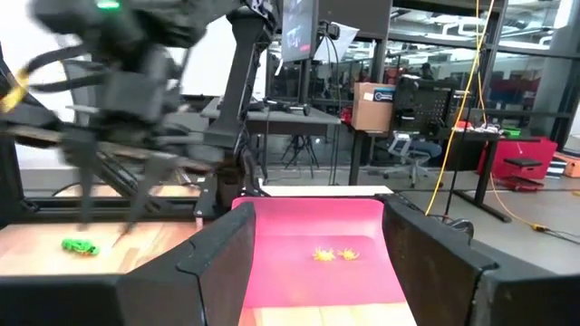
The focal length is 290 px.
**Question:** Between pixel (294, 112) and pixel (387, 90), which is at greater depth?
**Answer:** pixel (387, 90)

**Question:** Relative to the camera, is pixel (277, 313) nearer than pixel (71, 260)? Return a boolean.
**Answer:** true

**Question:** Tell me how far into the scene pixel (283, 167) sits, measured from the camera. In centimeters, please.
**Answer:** ~356.9 cm

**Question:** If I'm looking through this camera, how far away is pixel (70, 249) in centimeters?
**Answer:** ~42.6 cm

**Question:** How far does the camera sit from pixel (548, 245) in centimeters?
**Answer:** ~226.2 cm

